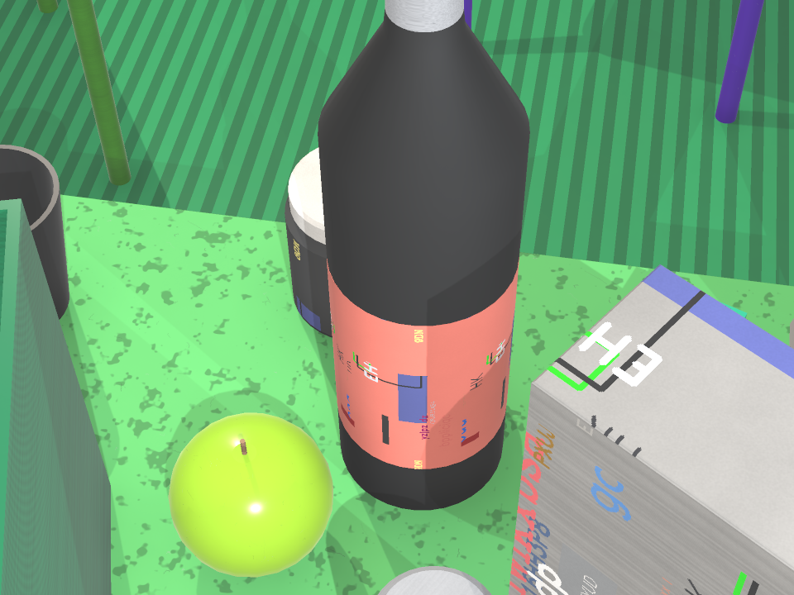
How much more distant than the point at [384, 389] is the point at [565, 181] (centimeters)?

by 116.2 cm

How much more distant than the point at [394, 506] is the point at [791, 82] (centimeters)?

by 120.0 cm

How much more distant than the point at [574, 349] is the point at [356, 449] (centimeters)?

by 31.6 cm

How much more distant than the bottle at [423, 254] is the point at [49, 222] (centimeters)?

by 17.3 cm

